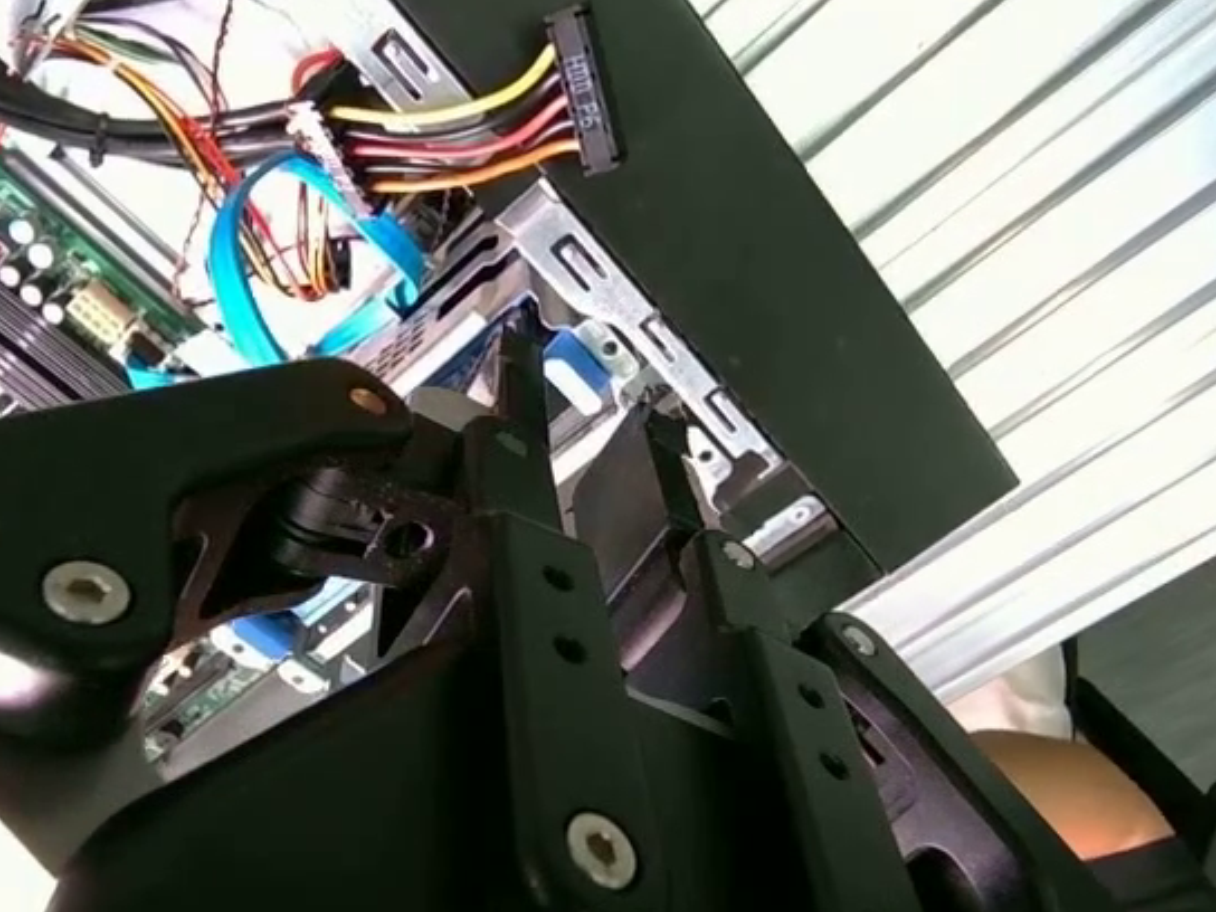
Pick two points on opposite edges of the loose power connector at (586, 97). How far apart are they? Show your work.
Physical size: about 2.4 cm
Edges: (565, 11), (605, 171)
Size in pixels = sqrt((605 - 565)^2 + (171 - 11)^2) = 165 px
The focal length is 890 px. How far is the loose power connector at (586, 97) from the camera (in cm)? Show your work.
Distance from the camera = focal length * physical size / size in pixels = 890 * 2.4 / 165 = 12.9 cm
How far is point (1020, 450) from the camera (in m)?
0.39
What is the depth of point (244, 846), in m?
0.06
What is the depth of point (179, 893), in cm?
5.6
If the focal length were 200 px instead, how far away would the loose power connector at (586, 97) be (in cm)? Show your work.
Distance from the camera = focal length * physical size / size in pixels = 200 * 2.4 / 165 = 2.9 cm
